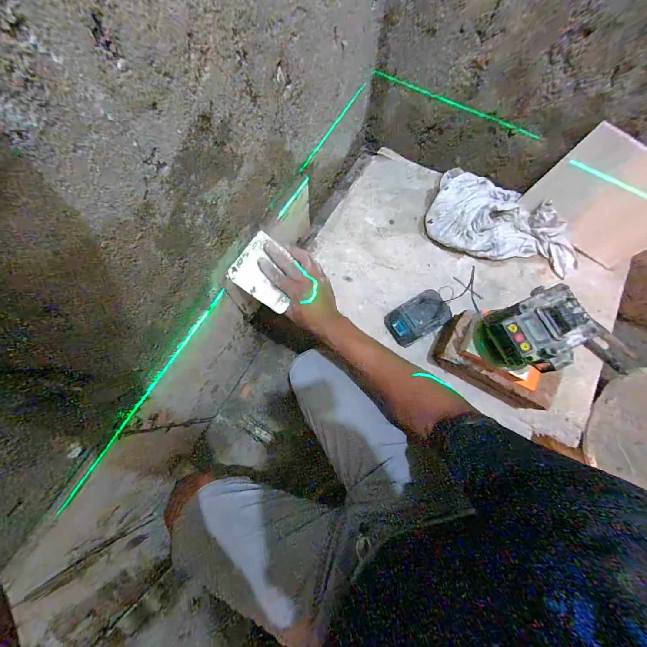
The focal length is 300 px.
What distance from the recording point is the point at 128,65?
8.40 inches

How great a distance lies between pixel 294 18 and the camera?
33.4cm

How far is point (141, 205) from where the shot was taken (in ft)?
0.92

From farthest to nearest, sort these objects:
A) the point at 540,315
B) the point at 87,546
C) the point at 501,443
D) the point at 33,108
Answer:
the point at 87,546
the point at 501,443
the point at 540,315
the point at 33,108

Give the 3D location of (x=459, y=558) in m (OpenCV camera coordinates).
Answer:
(0.188, 0.324, 0.409)

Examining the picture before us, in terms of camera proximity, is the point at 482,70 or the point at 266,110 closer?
the point at 266,110

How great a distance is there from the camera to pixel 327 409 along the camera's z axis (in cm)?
56.1

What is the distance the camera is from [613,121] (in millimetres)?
483

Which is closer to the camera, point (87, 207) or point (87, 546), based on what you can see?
point (87, 207)

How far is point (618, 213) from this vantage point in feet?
1.91

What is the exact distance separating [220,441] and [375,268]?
582 millimetres

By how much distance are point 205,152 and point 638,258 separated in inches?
39.24

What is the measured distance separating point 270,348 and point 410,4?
745mm

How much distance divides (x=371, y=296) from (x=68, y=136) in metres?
0.51

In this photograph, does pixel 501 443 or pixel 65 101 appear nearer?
pixel 65 101

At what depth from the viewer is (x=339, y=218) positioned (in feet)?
2.22

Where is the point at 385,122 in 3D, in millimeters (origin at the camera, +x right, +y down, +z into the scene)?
(142, -455, 674)

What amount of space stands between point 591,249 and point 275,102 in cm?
73.0

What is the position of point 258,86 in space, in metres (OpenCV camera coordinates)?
(-0.074, -0.270, 0.338)

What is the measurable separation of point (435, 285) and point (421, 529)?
43.9 centimetres

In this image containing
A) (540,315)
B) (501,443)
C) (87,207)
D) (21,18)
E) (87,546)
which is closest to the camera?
(21,18)

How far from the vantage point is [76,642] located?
39.8cm

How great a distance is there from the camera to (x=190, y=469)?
709 mm
